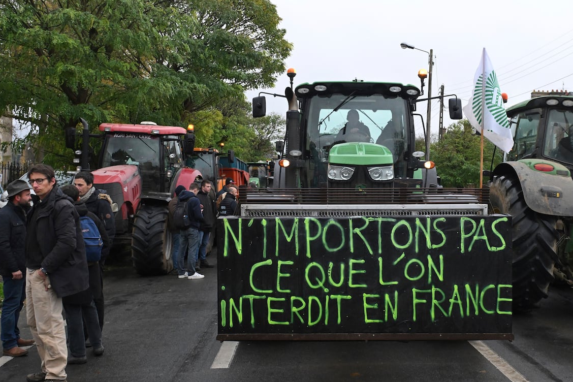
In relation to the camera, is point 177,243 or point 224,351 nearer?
point 224,351

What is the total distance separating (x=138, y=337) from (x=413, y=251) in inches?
139

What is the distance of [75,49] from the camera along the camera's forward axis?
12.6m

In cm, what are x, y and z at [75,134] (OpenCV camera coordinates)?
(-416, -112, 1200)

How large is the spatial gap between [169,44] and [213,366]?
1006cm

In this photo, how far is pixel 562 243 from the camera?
7.30 metres

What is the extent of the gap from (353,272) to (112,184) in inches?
274

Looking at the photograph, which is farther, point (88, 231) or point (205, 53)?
point (205, 53)

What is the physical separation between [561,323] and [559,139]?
2513 mm

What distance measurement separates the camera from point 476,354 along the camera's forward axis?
6.00 metres

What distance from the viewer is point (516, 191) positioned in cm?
714

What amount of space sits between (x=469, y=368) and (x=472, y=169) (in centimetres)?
1822

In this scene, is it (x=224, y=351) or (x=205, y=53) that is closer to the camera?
(x=224, y=351)

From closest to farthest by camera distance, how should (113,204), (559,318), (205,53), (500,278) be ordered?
(500,278) < (559,318) < (113,204) < (205,53)

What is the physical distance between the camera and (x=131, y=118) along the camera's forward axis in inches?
647

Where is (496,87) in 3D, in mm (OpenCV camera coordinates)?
(3235, -1603, 9025)

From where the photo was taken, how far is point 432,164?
26.4 ft

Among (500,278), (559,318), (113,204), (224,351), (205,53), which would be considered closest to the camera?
(500,278)

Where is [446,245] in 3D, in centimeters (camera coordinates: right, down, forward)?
(137, 46, 509)

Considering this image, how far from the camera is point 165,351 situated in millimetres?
6346

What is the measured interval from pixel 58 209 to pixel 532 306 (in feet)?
17.7

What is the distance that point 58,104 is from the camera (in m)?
13.5

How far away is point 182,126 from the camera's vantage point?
20543mm
